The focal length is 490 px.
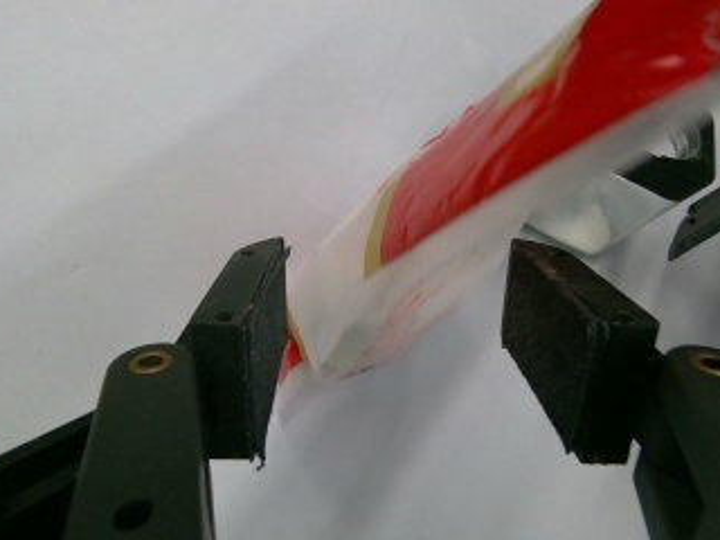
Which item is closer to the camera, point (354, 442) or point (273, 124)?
point (354, 442)

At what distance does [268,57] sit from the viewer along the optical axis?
30.1 cm

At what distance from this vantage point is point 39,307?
201mm

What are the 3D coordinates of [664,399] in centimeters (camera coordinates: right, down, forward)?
(4.2, 1.8, 6.8)

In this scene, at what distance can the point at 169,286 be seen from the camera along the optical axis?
222mm

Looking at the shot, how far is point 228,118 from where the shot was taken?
10.72 inches

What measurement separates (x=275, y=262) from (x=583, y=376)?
59 mm

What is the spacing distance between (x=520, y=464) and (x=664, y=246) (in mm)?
195

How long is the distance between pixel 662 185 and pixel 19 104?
319 millimetres

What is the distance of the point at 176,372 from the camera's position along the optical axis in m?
0.07

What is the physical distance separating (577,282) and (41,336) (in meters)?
0.20

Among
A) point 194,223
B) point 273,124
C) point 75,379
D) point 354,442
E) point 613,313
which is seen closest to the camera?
point 613,313

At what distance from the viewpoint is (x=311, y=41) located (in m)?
0.32

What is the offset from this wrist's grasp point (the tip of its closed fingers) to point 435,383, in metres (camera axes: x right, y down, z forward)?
(0.030, 0.054, 0.129)

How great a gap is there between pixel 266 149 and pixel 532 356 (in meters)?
0.21

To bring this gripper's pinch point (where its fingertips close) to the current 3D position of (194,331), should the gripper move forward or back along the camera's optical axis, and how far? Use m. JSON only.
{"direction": "back", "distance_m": 0.037}

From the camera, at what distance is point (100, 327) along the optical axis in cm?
20.5

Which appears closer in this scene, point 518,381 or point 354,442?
point 354,442

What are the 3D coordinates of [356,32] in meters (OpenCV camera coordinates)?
(-0.003, -0.163, 0.335)

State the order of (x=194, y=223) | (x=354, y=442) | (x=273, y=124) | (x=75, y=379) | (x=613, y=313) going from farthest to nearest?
(x=273, y=124) → (x=194, y=223) → (x=354, y=442) → (x=75, y=379) → (x=613, y=313)

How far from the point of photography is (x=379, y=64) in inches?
12.89

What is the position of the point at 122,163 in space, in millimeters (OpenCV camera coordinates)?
(-119, -53, 241)

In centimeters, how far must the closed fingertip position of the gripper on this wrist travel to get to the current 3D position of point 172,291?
14.4

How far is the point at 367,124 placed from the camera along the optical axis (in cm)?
30.1

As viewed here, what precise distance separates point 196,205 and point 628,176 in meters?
0.21

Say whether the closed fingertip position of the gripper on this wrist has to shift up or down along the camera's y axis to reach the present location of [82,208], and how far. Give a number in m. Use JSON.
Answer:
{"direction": "up", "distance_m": 0.031}

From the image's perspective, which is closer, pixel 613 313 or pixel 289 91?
pixel 613 313
